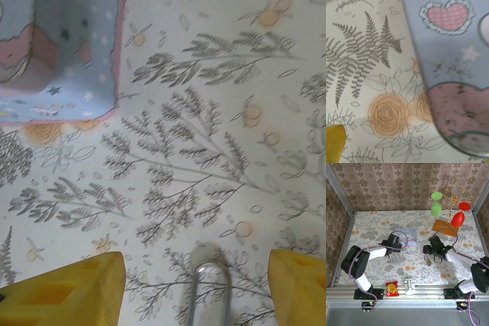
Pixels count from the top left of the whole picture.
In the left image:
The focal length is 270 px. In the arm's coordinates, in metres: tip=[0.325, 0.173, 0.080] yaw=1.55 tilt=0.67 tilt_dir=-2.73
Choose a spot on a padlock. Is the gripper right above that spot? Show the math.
Padlock: pixel (208, 288)
Going straight down, the gripper lands at: (231, 240)
Offset right in the image: about -0.014 m
Offset up in the image: about -0.028 m
Image right, in the arm's axes = (cos(yaw), sin(yaw)) = (cos(1.55), sin(1.55)) = (0.021, 1.000)
Image up, in the arm's axes = (-sin(yaw), cos(yaw)) = (-1.000, 0.021)
Move = offset right * image right + offset up * image up = -0.014 * (0.021, 1.000) + (-0.028) * (-1.000, 0.021) = (0.028, -0.015) m
Goal = tip + move = (0.325, 0.173) + (0.028, -0.015) = (0.353, 0.158) m
Distance to move = sqrt(0.028^2 + (-0.015)^2) = 0.032 m
Lined up (within 0.02 m)? 0.032 >= 0.02, so no
